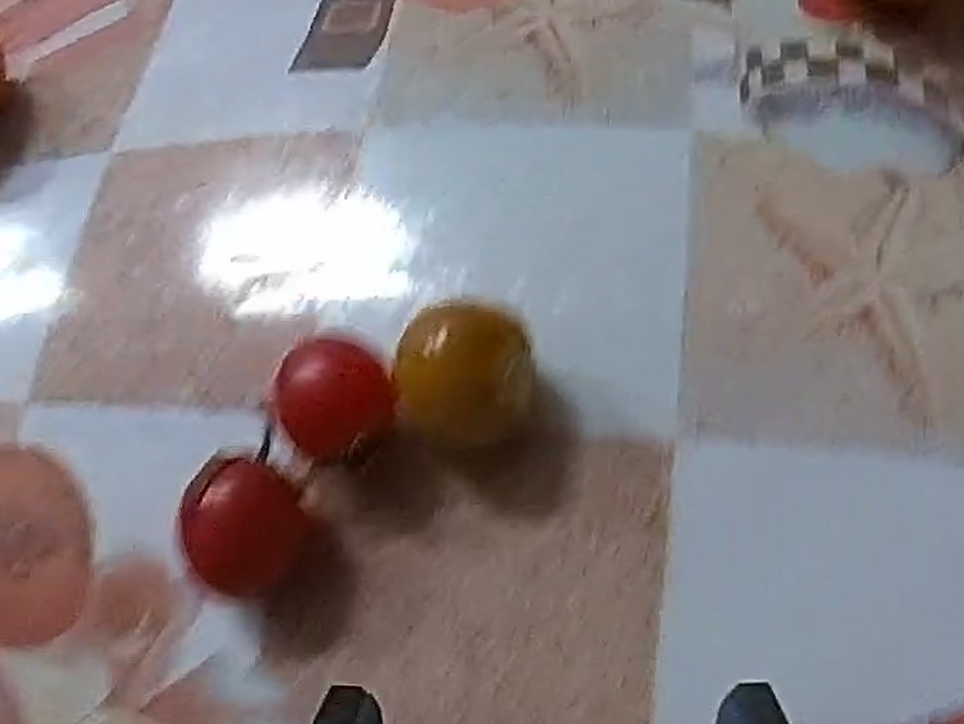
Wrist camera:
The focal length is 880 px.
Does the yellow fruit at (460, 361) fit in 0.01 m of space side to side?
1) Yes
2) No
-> 2)
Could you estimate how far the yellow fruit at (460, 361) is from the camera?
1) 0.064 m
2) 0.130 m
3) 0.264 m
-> 2)
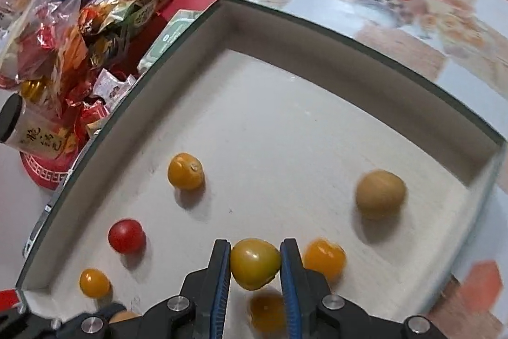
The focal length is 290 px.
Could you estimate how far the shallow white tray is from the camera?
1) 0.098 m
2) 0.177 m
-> 2)
